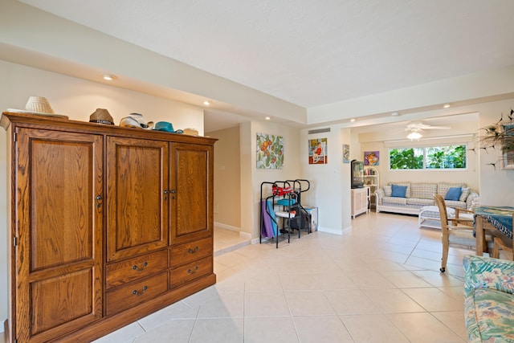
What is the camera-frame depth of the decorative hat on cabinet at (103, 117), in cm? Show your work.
Edge pixels: (89, 116), (113, 119)
Real span across the line of sight ~ 20.8 cm
Span in pixels = sqrt((113 - 89)**2 + (119 - 116)**2) = 24 px
Focal length ~ 230 px
Distance from the camera = focal length * real span / span in pixels = 230 * 20.8 / 24 = 199.3 cm
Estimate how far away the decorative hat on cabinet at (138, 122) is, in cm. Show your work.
Edge pixels: (120, 119), (154, 123)
Real span across the line of sight ~ 31.5 cm
Span in pixels = sqrt((154 - 120)**2 + (123 - 119)**2) = 34 px
Distance from the camera = focal length * real span / span in pixels = 230 * 31.5 / 34 = 213.1 cm
